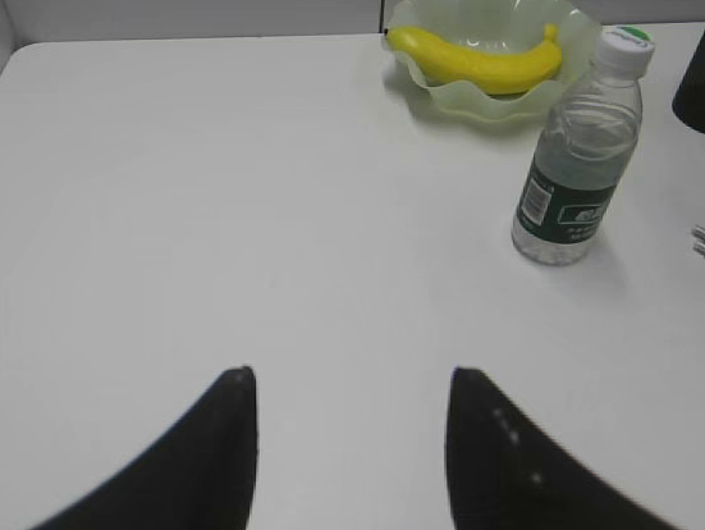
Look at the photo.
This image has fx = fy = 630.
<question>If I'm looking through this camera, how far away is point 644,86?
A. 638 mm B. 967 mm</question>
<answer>A. 638 mm</answer>
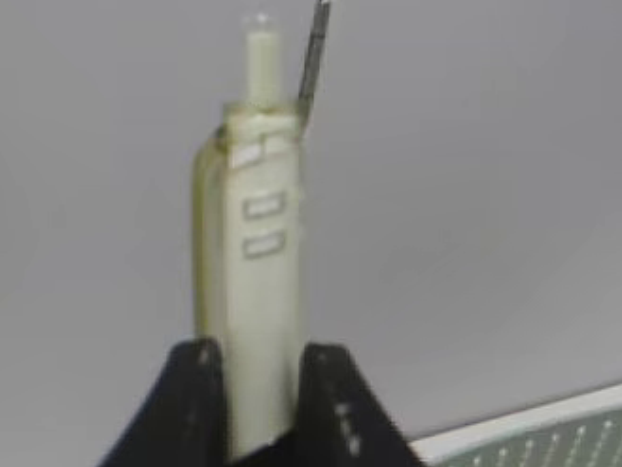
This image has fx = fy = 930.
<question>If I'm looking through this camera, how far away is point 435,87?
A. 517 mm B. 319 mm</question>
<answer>B. 319 mm</answer>
